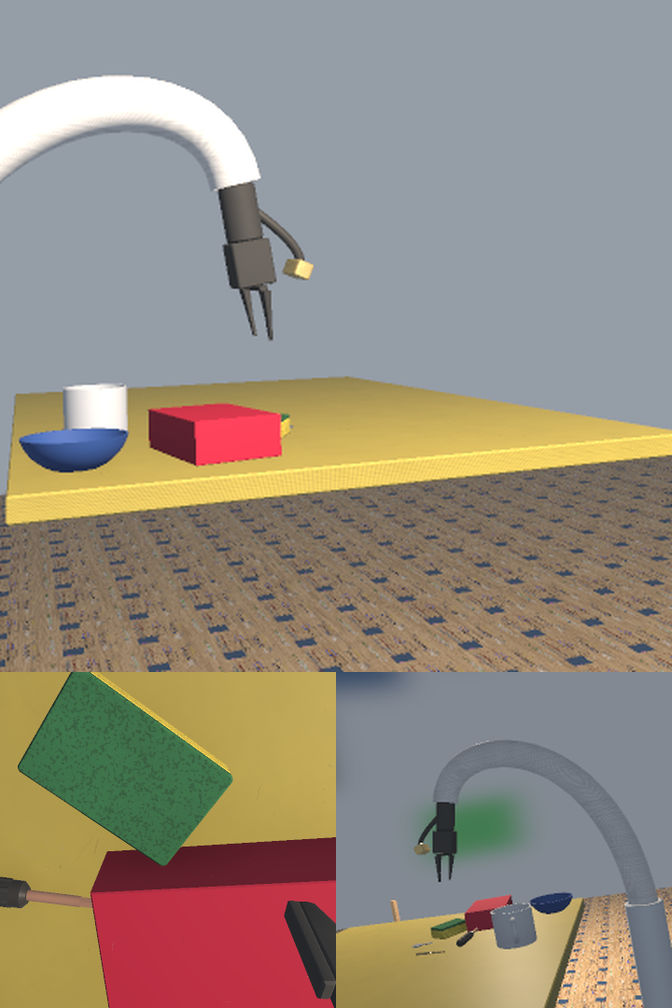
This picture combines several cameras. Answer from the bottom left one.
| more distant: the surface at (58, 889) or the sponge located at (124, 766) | the surface at (58, 889) |
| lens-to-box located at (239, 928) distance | 203 mm |
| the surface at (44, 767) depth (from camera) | 202 mm |
